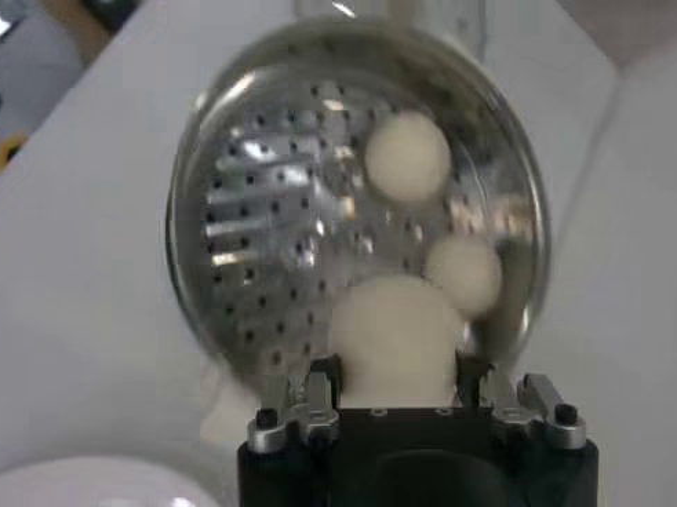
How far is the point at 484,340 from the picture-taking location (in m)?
0.37

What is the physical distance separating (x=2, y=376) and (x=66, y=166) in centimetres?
19.8

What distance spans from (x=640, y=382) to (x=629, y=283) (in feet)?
0.42

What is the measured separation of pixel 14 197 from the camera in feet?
1.45

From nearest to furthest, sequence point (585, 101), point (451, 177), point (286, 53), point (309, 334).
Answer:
point (286, 53)
point (309, 334)
point (451, 177)
point (585, 101)

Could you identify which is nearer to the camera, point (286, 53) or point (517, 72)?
point (286, 53)

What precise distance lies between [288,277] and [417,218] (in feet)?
0.42

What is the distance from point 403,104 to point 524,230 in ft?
0.51

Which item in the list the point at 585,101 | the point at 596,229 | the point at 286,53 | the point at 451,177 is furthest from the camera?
the point at 585,101

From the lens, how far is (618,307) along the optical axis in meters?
0.51

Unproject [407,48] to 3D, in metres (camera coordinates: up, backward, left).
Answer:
(0.158, -0.349, -0.054)

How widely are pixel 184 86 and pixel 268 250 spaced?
0.25m

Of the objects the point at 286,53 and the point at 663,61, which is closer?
the point at 286,53

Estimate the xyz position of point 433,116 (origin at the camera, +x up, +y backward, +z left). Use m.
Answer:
(0.126, -0.414, -0.088)

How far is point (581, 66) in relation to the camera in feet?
2.30

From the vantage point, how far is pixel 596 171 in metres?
0.67

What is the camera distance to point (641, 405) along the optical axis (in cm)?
42.8

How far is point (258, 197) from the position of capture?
0.36 metres

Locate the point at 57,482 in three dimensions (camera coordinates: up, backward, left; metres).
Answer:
(-0.200, -0.412, 0.244)

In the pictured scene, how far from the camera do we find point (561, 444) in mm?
140

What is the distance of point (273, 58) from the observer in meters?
0.32

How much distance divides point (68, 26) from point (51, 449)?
0.99 m

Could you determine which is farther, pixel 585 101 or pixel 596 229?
pixel 585 101
